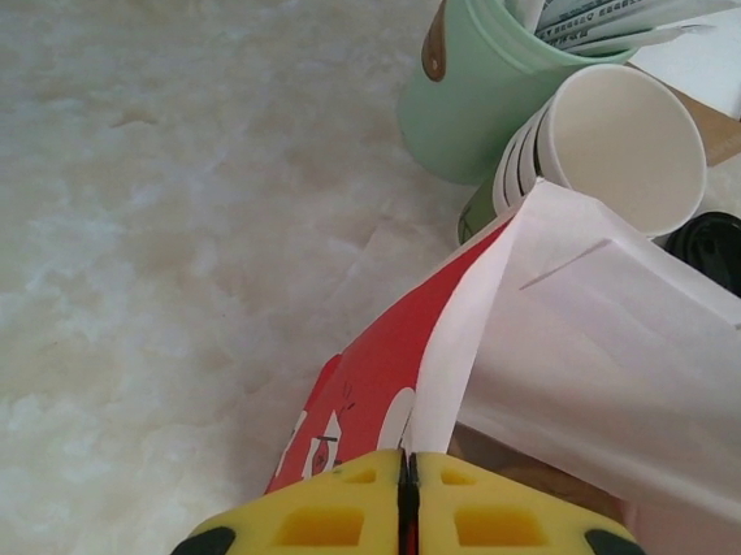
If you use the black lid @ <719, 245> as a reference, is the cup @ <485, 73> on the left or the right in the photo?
left

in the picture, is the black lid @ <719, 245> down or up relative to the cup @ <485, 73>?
down

